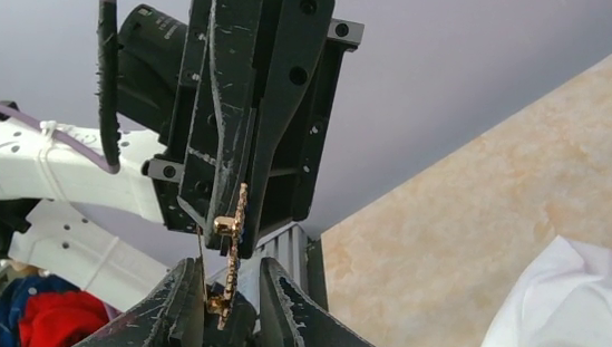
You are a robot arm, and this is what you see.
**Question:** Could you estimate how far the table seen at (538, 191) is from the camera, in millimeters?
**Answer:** 543 mm

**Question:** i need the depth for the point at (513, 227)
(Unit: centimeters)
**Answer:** 52.8 cm

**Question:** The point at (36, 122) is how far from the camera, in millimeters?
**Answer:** 389 mm

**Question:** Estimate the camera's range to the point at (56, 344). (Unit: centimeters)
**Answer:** 64.2 cm

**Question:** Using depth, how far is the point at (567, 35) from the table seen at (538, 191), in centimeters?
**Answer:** 27.0 cm

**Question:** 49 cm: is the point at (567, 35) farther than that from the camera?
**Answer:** yes

